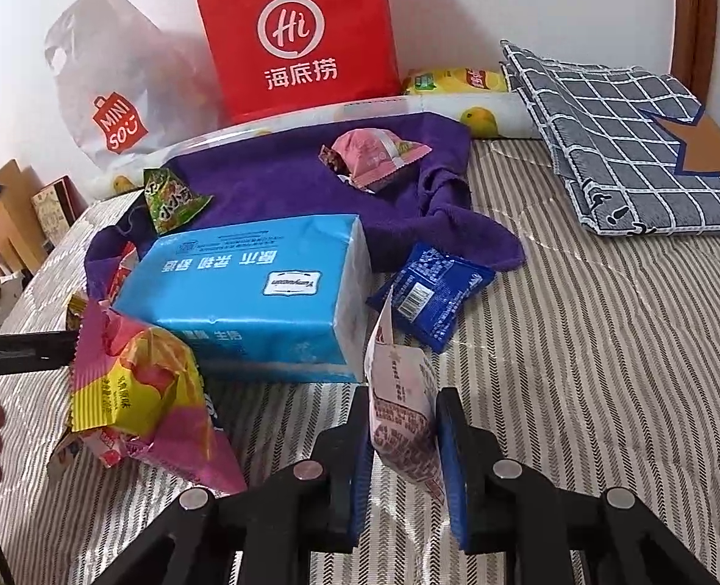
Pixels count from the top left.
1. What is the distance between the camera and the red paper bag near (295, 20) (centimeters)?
35.3
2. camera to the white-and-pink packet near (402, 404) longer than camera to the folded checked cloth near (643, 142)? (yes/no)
No
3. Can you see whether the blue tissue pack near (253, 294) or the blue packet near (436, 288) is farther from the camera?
blue packet
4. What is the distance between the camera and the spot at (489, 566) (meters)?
0.122
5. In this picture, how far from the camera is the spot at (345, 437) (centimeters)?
9.5
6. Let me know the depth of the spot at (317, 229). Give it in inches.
8.2
